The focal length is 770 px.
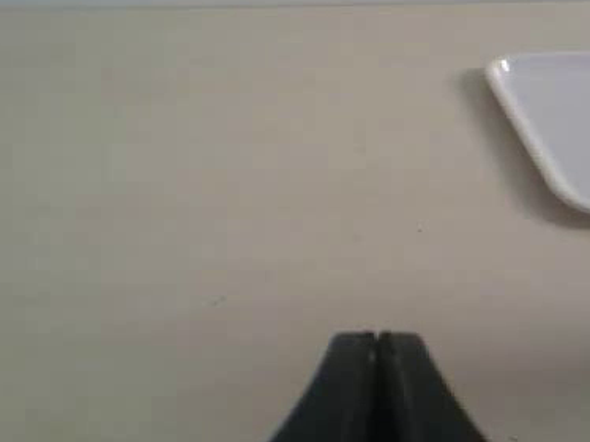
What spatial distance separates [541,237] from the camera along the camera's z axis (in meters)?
0.41

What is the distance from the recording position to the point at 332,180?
452 millimetres

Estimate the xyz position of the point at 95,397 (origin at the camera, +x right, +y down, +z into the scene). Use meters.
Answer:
(-0.081, 0.072, 0.337)

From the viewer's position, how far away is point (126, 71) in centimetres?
56.0

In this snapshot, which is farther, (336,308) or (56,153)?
(56,153)

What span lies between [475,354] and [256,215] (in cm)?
14.6

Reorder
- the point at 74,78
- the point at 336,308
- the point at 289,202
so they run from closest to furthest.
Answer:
the point at 336,308
the point at 289,202
the point at 74,78

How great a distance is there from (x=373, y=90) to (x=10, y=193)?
23.8 centimetres

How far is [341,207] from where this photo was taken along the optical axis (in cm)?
43.2

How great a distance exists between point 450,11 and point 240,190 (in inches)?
11.70

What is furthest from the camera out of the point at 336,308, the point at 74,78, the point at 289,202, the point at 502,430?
the point at 74,78

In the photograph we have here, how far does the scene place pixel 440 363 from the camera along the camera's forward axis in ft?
1.12

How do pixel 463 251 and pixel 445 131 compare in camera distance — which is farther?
pixel 445 131

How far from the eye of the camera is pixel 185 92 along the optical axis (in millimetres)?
536

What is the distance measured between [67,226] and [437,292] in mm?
197

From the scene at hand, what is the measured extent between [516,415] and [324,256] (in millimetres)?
128

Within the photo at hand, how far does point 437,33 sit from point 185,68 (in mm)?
200

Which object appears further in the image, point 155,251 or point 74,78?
point 74,78

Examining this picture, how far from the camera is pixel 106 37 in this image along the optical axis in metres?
0.60

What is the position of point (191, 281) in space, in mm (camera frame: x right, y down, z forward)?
(-50, 29, 389)

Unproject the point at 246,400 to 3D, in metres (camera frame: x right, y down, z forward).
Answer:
(-0.019, 0.074, 0.332)

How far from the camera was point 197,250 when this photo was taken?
407mm

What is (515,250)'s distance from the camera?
0.40 metres
